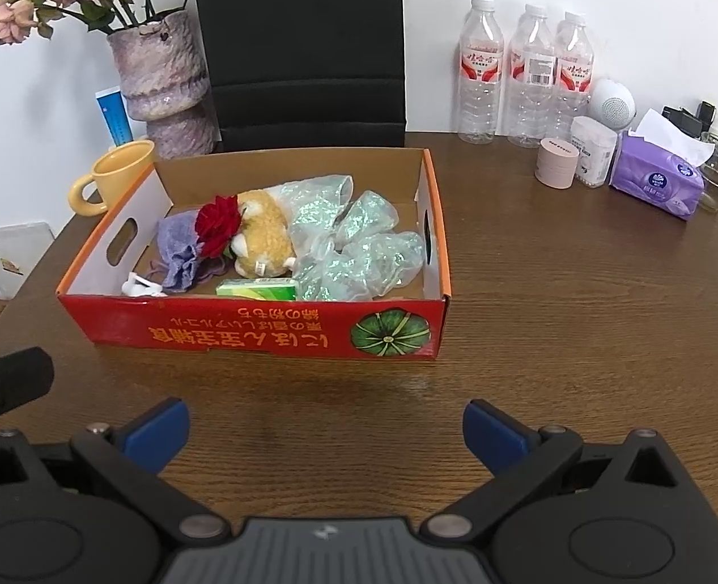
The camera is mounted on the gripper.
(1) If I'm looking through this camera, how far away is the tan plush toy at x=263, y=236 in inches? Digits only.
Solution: 14.5
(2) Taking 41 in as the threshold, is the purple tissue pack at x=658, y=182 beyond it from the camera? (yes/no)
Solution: no
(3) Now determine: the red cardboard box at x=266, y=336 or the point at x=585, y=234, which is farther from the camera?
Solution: point at x=585, y=234
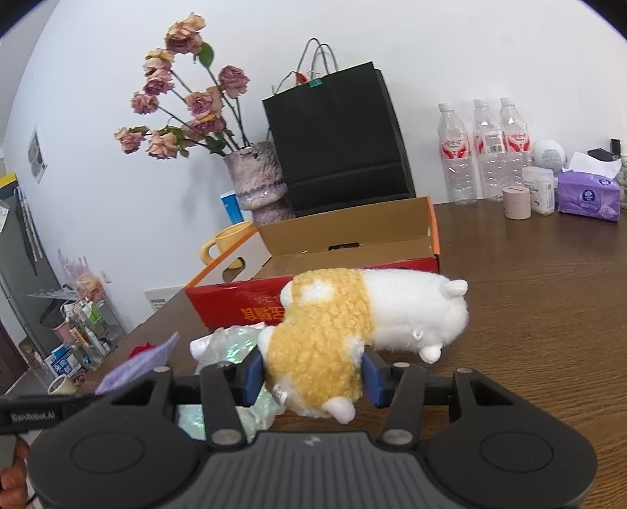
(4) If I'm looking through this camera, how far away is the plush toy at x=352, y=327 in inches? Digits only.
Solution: 5.4
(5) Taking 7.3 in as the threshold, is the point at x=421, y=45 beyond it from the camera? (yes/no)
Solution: yes
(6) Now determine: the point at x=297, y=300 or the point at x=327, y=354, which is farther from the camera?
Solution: point at x=297, y=300
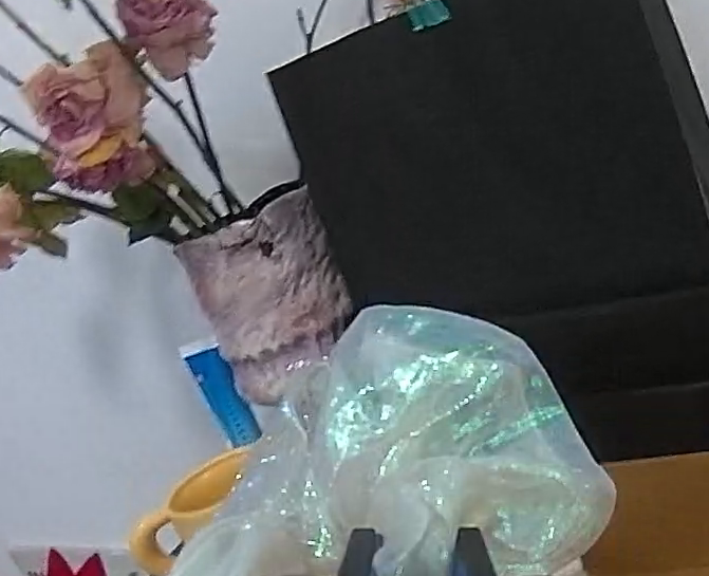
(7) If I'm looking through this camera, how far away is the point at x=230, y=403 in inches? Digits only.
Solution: 27.2
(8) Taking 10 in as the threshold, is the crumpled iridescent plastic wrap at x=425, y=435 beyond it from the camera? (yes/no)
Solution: no
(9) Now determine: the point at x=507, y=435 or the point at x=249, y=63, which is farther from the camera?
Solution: point at x=249, y=63
